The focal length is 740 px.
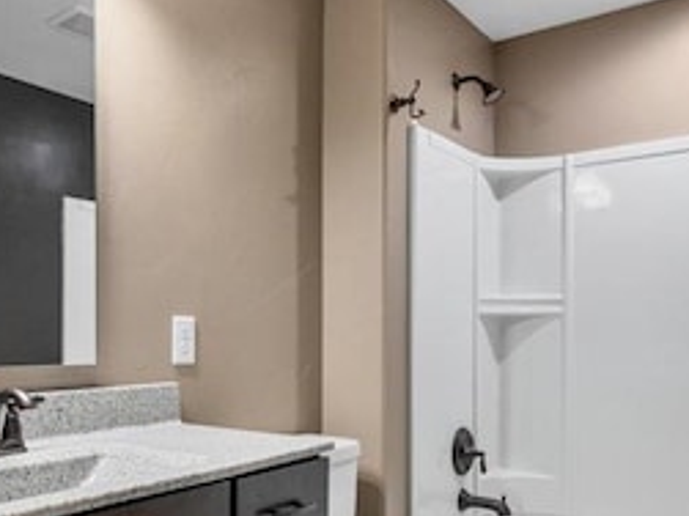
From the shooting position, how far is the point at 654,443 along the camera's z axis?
9.48 feet

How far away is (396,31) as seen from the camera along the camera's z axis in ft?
8.70

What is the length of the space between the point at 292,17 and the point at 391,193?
0.67 meters

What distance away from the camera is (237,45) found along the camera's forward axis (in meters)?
2.26

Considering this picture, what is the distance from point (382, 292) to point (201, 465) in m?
1.25

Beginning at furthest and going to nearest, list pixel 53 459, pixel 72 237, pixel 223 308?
pixel 223 308, pixel 72 237, pixel 53 459

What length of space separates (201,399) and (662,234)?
192cm

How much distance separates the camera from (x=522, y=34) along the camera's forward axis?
136 inches

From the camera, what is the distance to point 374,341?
243cm

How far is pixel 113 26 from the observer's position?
1840 mm

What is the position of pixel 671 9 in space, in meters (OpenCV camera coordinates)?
(1.25, -0.95, 3.12)

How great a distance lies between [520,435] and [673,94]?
148cm

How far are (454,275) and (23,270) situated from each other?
173cm

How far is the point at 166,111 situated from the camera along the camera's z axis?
1988mm

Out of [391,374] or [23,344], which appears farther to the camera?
[391,374]

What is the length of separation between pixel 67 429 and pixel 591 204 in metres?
2.29

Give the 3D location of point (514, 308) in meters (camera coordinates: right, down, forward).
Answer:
(0.69, 0.22, 3.17)

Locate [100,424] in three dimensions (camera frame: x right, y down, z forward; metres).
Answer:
(-0.59, 0.40, 1.69)

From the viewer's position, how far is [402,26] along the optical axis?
8.85 ft

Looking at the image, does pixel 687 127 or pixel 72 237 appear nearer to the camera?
pixel 72 237

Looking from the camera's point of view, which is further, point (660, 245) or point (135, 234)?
point (660, 245)

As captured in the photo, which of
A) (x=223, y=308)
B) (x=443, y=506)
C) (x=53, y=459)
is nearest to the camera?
(x=53, y=459)

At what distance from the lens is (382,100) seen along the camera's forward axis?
2.52 metres
